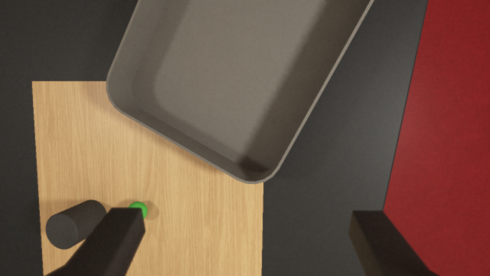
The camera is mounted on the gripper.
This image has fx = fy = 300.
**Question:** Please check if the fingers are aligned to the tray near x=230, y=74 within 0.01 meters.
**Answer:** Nope.

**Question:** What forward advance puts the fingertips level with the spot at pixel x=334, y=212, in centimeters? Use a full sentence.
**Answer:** Moving straight along its axis, the tool tip reaches the level of the spot at pixel x=334, y=212 after 20.5 centimeters.

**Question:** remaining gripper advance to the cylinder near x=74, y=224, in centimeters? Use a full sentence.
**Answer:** In the pointing direction, the distance still to close between the jaws and the cylinder near x=74, y=224 is 19.7 centimeters.

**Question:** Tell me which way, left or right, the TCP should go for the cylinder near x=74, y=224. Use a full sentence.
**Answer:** To reach the cylinder near x=74, y=224, the hand has to go left.

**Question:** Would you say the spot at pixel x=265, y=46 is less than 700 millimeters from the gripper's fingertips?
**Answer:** Yep.

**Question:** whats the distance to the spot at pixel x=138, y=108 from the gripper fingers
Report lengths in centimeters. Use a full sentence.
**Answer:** The separation between the fingertips and the spot at pixel x=138, y=108 measures 30.8 centimeters.

